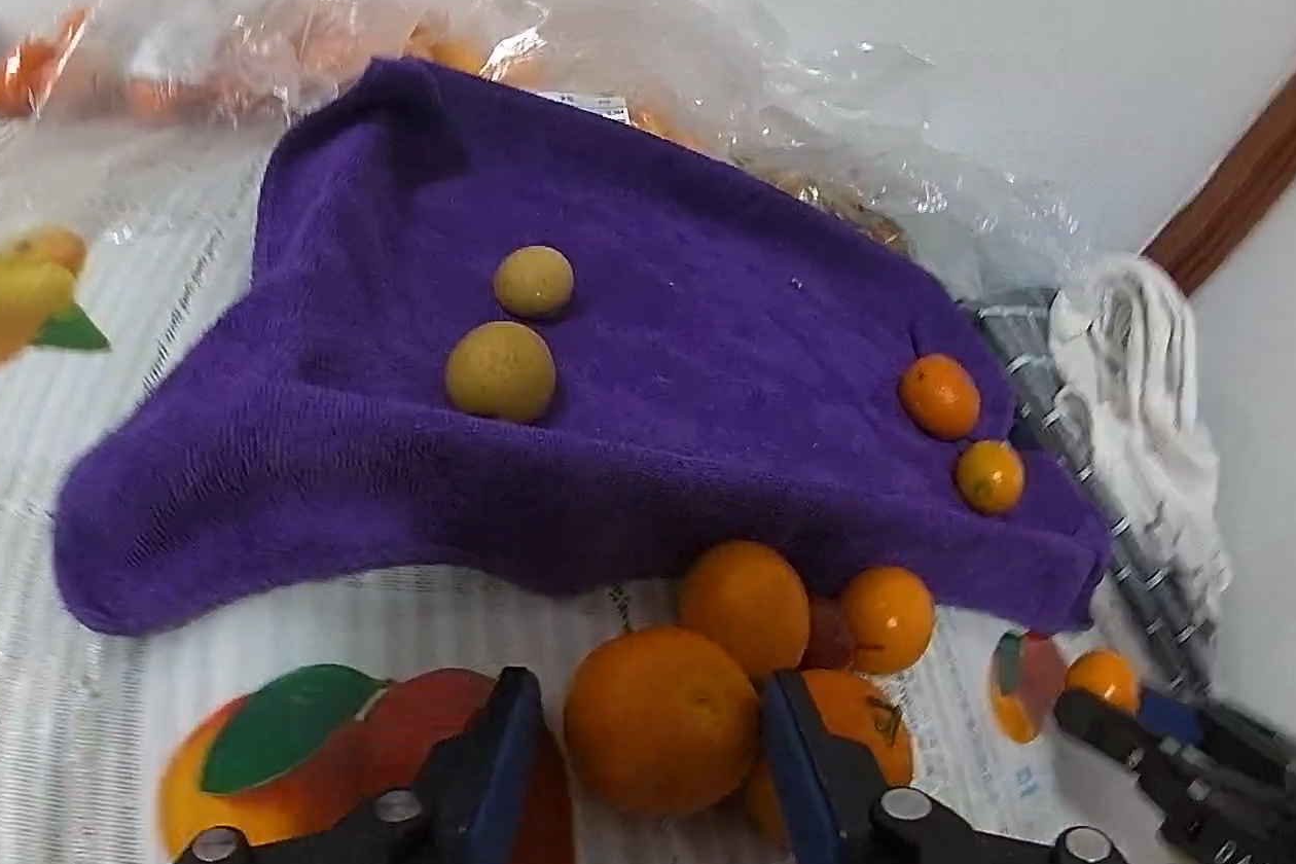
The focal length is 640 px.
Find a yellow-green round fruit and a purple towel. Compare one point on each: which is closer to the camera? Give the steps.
Yellow-green round fruit: pixel (497, 373), depth ~ 14.3 cm
Purple towel: pixel (731, 346), depth ~ 23.7 cm
Compare the depths: 14.3 < 23.7
Closer to the camera: yellow-green round fruit
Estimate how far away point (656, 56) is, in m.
0.266
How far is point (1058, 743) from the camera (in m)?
0.211
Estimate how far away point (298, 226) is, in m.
0.132
